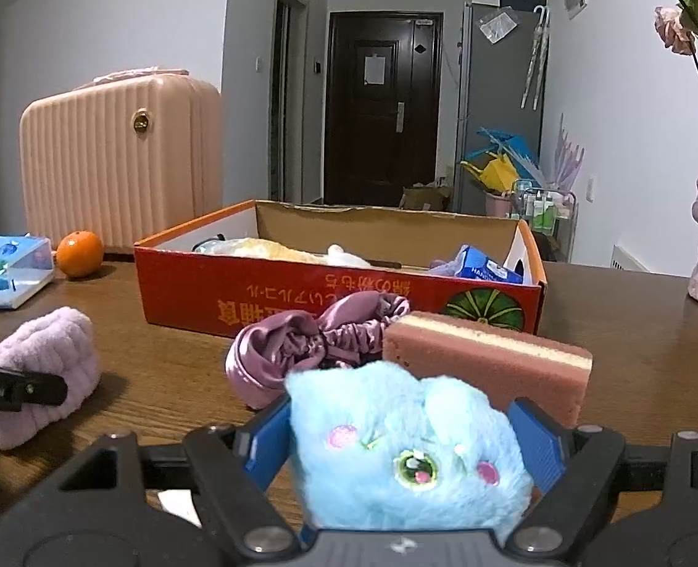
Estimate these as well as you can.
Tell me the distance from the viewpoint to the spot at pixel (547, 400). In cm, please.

18.6 cm

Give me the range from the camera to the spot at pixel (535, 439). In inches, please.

4.1 in

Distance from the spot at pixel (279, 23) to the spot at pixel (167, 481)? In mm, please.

4093 mm

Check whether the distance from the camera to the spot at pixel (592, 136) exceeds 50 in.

yes

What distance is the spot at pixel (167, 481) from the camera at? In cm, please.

8.8 cm

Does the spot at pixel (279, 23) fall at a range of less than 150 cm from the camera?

no

